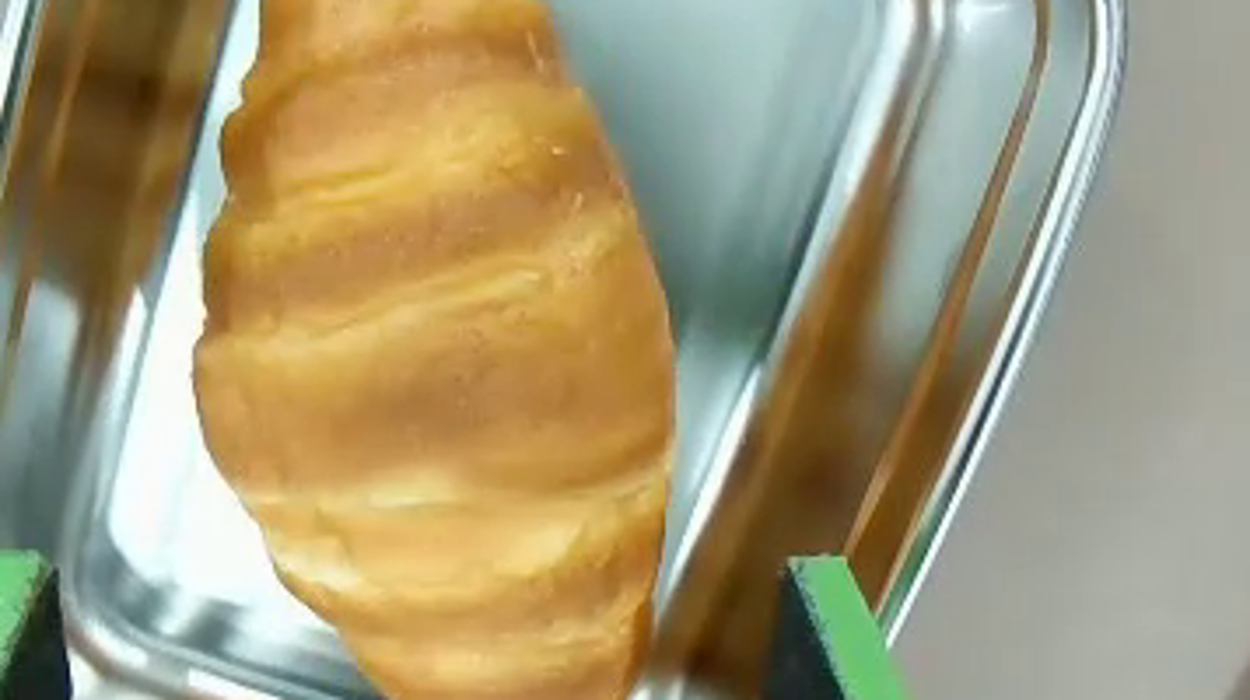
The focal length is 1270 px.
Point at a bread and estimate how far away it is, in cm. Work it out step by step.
Location: (435, 351)
Edge pixels: (208, 298), (669, 333)
Size in the image = √((669 − 208)² + (333 − 298)²) = 462 px
True size ≈ 6.4 cm
Distance = focal length × true size / size in the image = 1270 × 6.4 / 462 = 17.6 cm
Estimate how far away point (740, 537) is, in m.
0.200
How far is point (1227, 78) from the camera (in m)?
0.186
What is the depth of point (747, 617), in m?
0.197
